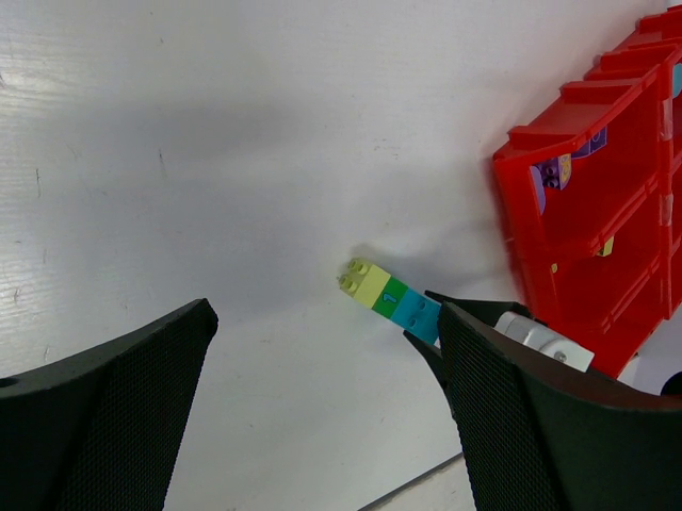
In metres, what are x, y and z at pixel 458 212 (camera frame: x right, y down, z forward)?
(0.116, -0.045, 0.407)

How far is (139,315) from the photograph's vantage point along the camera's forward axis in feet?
0.899

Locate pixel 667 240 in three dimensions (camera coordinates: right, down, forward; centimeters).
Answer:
(39.0, -2.2, 49.0)

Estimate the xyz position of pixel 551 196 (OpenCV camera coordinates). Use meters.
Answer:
(0.244, -0.071, 0.477)

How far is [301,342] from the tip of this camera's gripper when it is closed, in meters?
0.209

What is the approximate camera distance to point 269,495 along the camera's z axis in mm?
378

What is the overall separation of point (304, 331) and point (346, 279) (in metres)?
0.056

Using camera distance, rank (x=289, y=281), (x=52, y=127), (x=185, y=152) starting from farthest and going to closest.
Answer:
(x=289, y=281), (x=185, y=152), (x=52, y=127)

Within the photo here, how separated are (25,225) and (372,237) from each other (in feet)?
0.791

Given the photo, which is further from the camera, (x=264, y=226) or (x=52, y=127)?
(x=264, y=226)

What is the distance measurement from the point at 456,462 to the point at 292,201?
415mm

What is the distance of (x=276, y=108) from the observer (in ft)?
0.936

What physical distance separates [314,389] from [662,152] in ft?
1.405

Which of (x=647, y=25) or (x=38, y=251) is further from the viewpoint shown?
(x=647, y=25)

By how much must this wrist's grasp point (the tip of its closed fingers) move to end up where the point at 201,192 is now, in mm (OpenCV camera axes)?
(-85, -61, 125)

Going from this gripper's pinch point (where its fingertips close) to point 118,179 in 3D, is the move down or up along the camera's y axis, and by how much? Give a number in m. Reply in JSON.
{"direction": "up", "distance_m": 0.065}

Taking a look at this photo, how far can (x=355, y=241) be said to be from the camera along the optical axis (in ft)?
1.150

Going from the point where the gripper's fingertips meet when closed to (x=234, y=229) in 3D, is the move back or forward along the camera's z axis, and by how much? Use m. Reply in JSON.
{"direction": "forward", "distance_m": 0.144}

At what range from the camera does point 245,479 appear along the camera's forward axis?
1.178 ft

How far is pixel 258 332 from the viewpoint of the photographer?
12.83 inches

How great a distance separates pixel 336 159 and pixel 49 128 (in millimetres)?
182

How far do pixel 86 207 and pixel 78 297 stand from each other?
5.6 cm

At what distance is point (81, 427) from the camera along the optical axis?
0.243 feet

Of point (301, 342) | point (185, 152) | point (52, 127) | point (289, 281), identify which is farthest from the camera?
point (301, 342)

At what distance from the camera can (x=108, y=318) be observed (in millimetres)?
265

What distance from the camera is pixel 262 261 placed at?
1.019 feet

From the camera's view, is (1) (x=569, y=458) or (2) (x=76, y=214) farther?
(2) (x=76, y=214)
